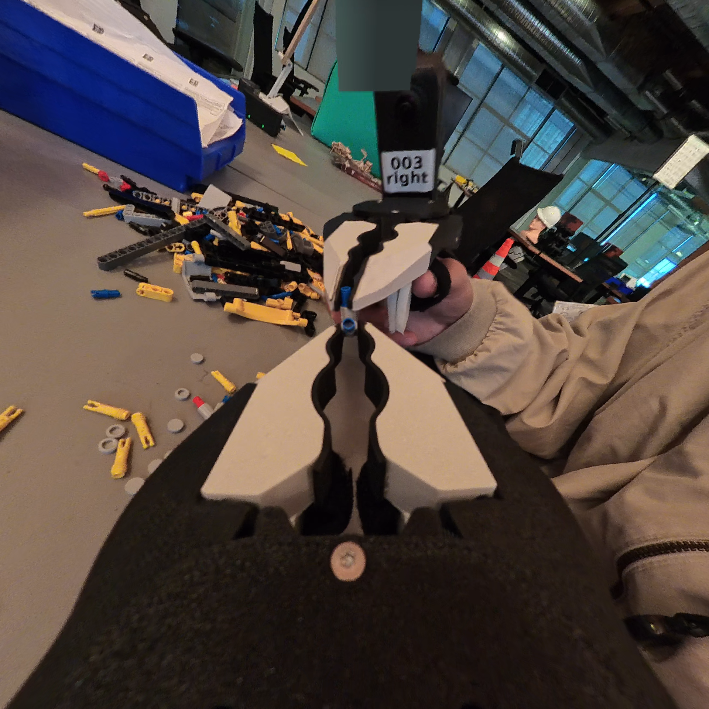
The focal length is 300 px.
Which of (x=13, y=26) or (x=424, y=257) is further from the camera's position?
(x=13, y=26)

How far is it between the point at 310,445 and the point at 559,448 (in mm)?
366

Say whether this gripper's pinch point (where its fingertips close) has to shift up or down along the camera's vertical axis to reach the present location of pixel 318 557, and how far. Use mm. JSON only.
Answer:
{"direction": "down", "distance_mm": 49}

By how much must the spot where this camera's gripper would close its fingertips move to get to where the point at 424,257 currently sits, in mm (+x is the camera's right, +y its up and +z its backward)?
(37, 37, -6)

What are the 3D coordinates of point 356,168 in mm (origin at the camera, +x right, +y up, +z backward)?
(7, 625, -1000)

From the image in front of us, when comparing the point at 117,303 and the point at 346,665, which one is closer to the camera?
the point at 346,665

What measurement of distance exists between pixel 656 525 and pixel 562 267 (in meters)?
3.315

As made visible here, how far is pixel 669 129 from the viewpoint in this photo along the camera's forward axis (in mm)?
4129

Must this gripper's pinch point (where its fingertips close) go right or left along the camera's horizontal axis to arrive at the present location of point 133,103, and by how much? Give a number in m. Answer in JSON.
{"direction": "left", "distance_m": 0.224}

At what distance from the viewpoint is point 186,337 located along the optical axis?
0.222 m

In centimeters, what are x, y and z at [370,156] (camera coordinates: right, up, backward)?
(6.4, 76.8, -115.3)

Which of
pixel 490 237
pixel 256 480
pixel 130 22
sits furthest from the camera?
pixel 490 237

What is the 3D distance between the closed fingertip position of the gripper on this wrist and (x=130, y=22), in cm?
55.4

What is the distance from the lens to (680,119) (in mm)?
3812

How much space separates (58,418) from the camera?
5.93 inches

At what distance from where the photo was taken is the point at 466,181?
15.776 feet

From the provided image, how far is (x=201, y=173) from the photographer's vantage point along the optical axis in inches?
13.66

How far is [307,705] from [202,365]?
8.15 inches

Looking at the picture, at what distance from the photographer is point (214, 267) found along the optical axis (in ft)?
0.918

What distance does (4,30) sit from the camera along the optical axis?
26.6cm

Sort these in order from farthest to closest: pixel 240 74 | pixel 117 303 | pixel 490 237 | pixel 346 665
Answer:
pixel 240 74 > pixel 490 237 > pixel 117 303 > pixel 346 665

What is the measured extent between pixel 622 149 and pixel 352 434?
7.300 meters

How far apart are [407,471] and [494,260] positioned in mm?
2265

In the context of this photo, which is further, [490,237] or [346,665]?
[490,237]

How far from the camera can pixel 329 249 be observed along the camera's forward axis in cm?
16.7

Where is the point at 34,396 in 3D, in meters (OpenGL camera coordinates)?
(-0.164, -0.022, -0.152)

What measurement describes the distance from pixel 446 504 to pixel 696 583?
10.22 inches
